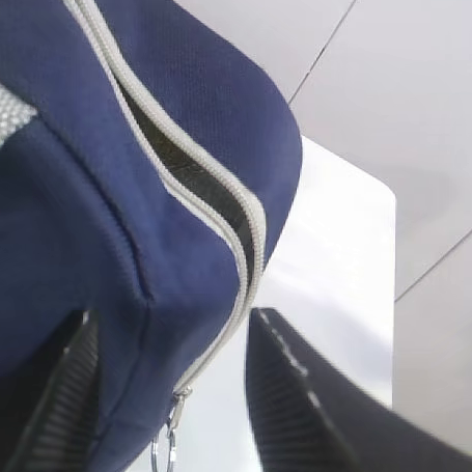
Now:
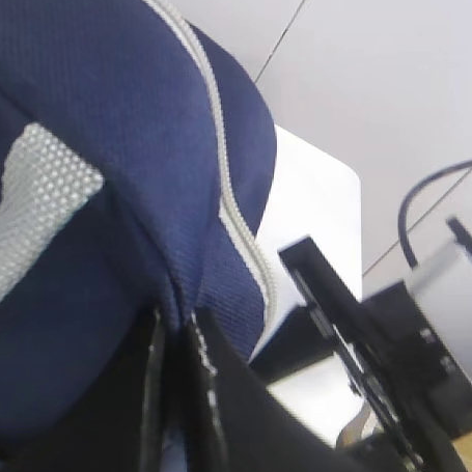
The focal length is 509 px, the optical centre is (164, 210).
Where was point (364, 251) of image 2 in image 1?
[397, 275]
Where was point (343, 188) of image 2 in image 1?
[377, 206]
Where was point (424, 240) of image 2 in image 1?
[464, 264]
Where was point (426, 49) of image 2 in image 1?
[468, 69]
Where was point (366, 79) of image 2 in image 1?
[405, 98]
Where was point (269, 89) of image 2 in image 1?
[305, 106]
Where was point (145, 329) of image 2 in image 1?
on the gripper
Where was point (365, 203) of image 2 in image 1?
[402, 224]
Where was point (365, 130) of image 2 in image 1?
[403, 149]
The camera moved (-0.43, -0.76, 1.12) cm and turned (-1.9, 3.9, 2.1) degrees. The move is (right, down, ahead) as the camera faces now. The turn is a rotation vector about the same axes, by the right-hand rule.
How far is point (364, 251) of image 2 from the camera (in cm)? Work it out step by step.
Match in image 1: (397, 275)
Lens distortion: small
Corrected for the turn = (397, 275) rotated by (1.9, -3.9, -2.1) degrees = (357, 249)
Parallax in x = 357 - 364 = -7 px, too small to triangulate
Depth: about 102.0 cm
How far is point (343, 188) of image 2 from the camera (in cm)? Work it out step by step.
Match in image 1: (377, 206)
Lens distortion: small
Corrected for the turn = (377, 206) rotated by (1.9, -3.9, -2.1) degrees = (337, 182)
Parallax in x = 337 - 343 = -6 px, too small to triangulate
Depth: about 67.5 cm
